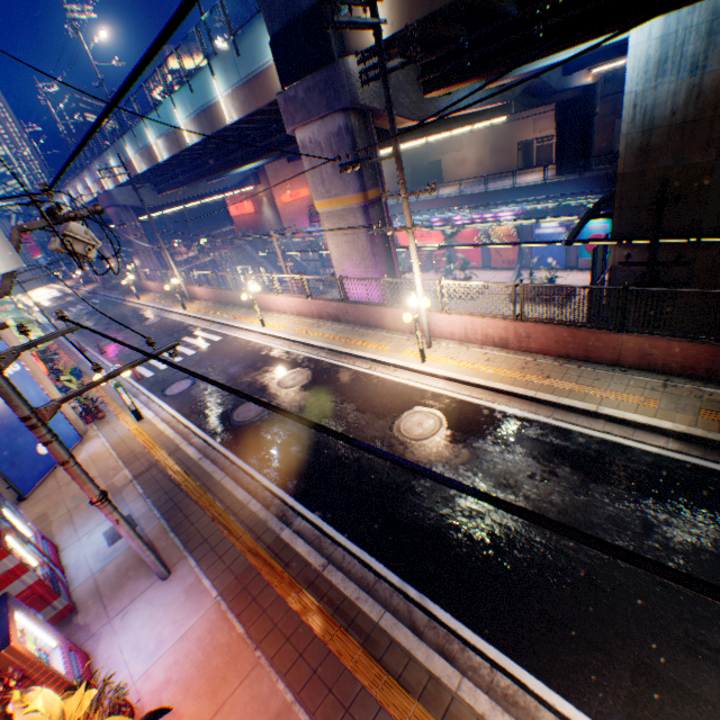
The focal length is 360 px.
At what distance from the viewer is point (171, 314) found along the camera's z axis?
26.5m

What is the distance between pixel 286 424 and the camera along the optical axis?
36.9ft

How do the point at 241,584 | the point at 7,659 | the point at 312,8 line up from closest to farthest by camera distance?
1. the point at 7,659
2. the point at 241,584
3. the point at 312,8

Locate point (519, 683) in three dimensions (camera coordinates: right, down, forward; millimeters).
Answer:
(2145, 4359, 4852)

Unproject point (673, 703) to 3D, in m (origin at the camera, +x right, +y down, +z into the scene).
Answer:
(3.80, 4.17, 4.37)

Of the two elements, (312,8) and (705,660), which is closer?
(705,660)

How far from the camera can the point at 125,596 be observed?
23.5 feet

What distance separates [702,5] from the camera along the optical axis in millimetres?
12445

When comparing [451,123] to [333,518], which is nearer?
[333,518]

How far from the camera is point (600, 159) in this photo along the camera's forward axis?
133 ft

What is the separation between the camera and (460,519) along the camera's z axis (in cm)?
711

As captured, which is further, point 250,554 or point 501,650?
point 250,554

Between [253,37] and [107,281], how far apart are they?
42.2 meters

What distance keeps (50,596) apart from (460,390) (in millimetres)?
10230

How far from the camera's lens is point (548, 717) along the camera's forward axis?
14.8 ft

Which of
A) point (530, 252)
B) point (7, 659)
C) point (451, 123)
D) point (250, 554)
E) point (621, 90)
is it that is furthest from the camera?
point (621, 90)

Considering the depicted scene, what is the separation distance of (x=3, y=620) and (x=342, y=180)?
1501cm

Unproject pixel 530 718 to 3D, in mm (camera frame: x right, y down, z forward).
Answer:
(2149, 4518, 4539)

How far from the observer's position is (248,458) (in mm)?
10266

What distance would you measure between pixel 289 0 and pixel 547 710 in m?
18.9

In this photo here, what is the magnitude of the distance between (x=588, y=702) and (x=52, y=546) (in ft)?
35.1

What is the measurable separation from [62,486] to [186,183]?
29.0 m

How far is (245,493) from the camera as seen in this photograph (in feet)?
28.9
